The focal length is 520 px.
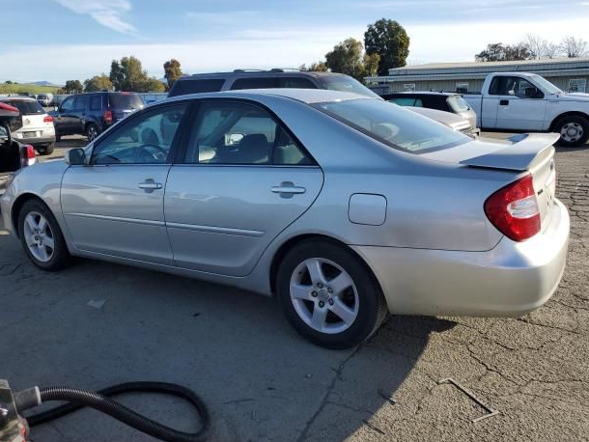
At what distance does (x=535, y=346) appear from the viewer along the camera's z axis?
323cm

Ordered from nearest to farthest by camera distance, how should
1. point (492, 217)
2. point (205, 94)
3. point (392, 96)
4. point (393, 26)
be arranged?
1. point (492, 217)
2. point (205, 94)
3. point (392, 96)
4. point (393, 26)

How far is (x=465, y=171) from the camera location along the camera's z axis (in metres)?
2.79

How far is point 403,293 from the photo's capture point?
9.66 ft

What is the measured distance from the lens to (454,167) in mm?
2844

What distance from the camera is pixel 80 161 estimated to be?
171 inches

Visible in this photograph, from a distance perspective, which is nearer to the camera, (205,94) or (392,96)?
(205,94)

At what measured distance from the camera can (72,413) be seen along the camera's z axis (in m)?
2.73

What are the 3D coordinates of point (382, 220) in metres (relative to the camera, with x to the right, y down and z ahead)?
(0.49, 0.00, 2.87)

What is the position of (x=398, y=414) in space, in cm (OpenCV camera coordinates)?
(53, 99, 264)

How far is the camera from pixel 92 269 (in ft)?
16.0

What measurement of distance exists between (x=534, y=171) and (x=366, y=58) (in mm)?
52050

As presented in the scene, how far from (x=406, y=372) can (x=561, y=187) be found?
20.6 ft

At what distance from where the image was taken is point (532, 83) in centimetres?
1327

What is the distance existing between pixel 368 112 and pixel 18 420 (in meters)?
2.77

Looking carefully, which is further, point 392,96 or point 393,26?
point 393,26

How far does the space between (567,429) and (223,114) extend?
2.83m

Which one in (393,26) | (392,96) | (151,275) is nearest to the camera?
(151,275)

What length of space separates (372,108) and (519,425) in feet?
7.53

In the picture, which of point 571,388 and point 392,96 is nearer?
point 571,388

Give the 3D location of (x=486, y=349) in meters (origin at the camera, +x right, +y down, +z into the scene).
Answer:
(1.19, 0.80, 3.23)

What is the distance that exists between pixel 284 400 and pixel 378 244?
0.99 meters

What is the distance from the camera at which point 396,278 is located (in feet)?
9.58
